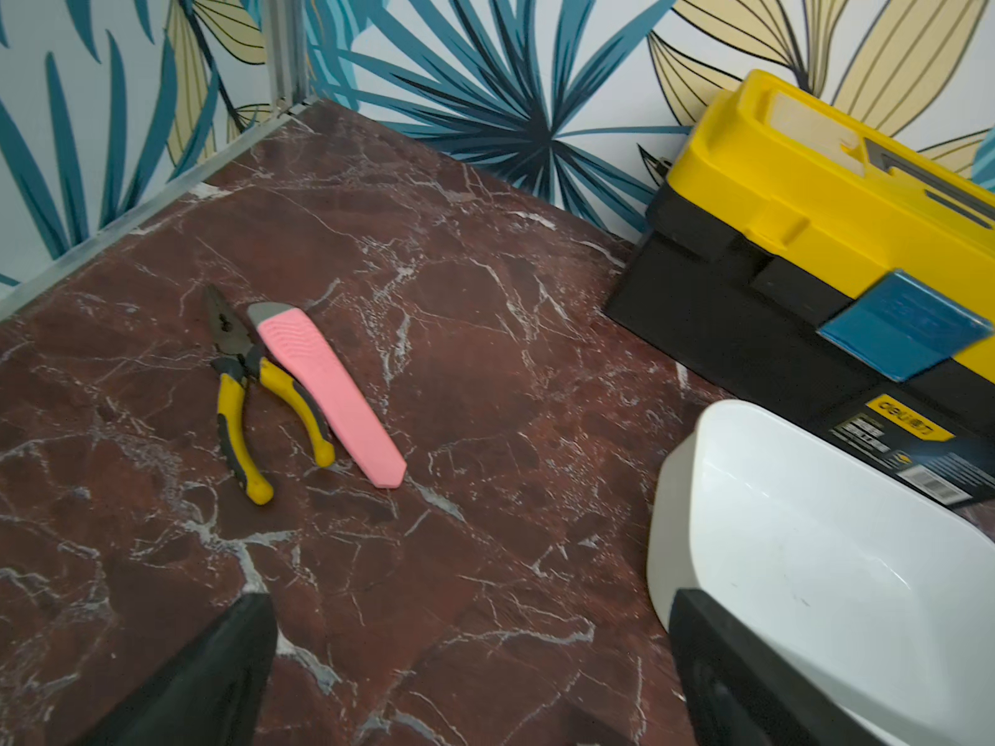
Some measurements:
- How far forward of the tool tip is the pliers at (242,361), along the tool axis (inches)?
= 7.5
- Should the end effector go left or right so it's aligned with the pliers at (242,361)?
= left
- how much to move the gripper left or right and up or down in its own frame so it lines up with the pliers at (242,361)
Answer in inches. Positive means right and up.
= (-6.0, -1.3)
